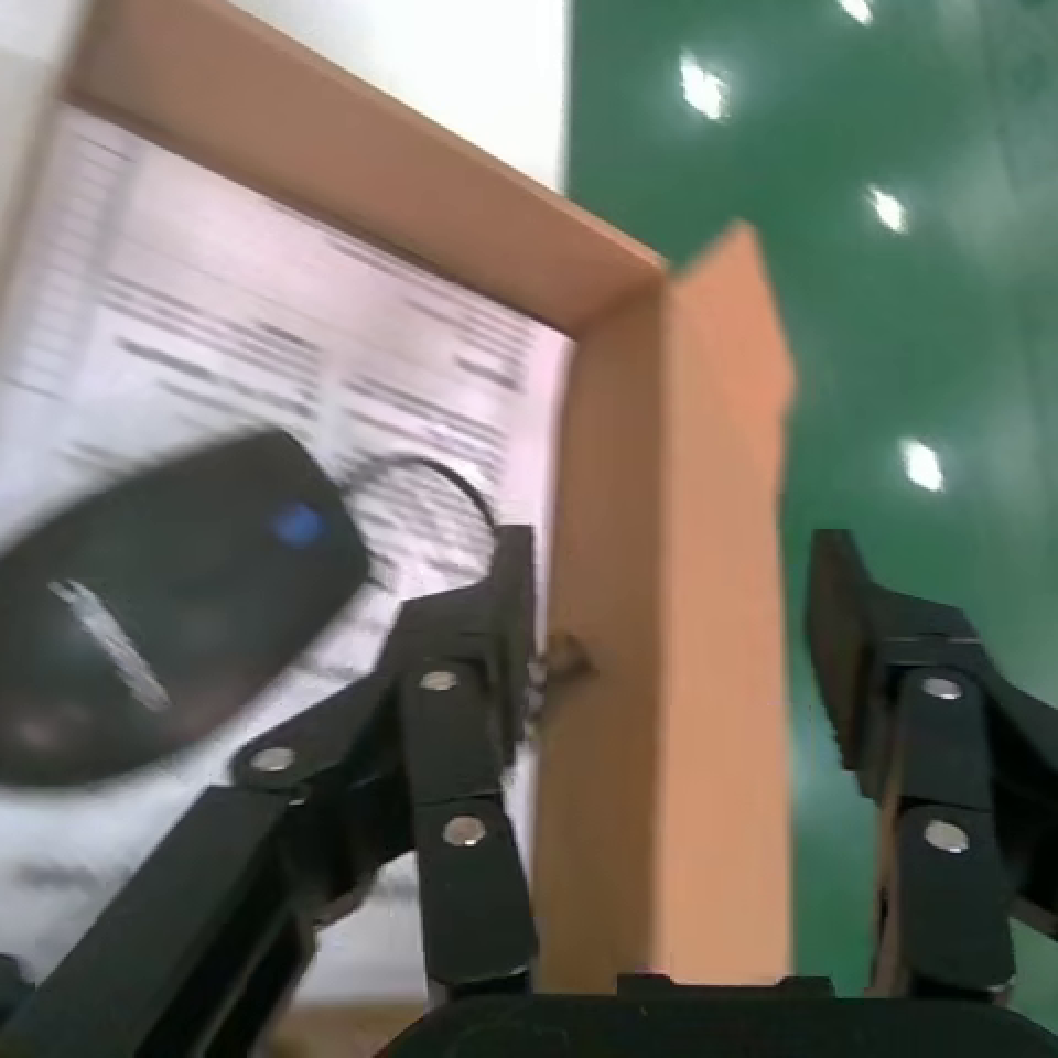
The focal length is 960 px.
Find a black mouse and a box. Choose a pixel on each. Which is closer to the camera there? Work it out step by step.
Black mouse: at (139, 616), depth ≈ 20.7 cm
Box: at (660, 847), depth ≈ 25.5 cm
Compare the depths: 20.7 < 25.5
Answer: black mouse
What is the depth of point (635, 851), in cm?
25.8
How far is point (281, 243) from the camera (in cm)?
28.0
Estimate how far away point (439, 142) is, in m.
0.26
